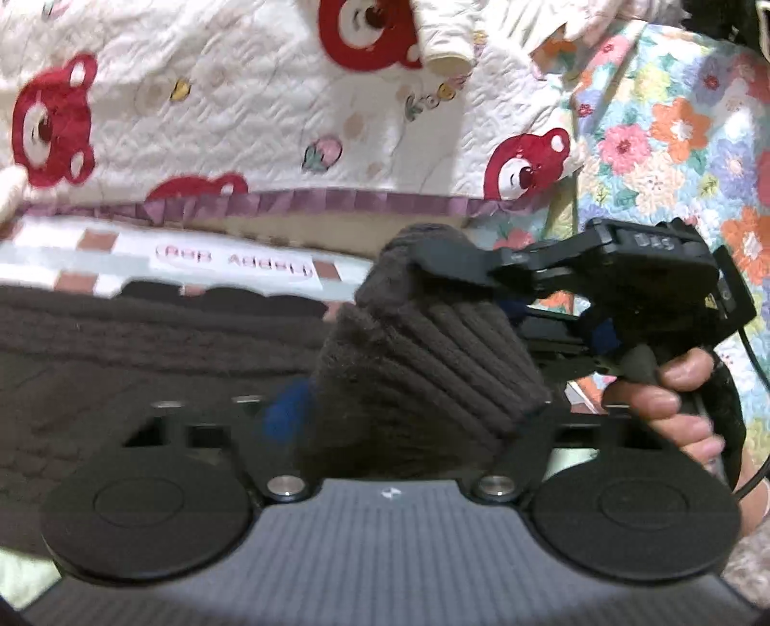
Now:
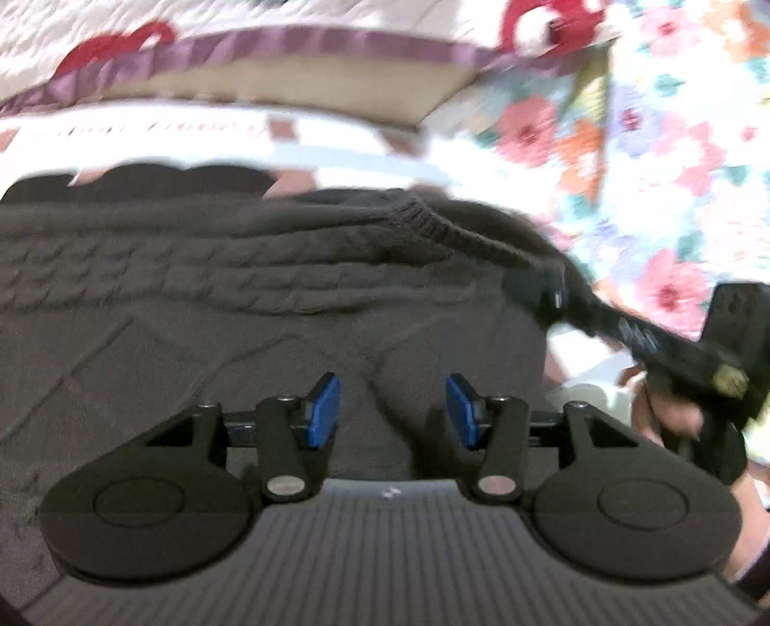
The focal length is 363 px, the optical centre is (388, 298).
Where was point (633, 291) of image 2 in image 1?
hidden
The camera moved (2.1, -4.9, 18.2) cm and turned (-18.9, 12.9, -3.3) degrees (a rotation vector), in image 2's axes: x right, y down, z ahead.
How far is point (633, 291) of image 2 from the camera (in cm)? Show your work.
Match in image 1: hidden, so can't triangulate
Depth by eye: about 53.9 cm
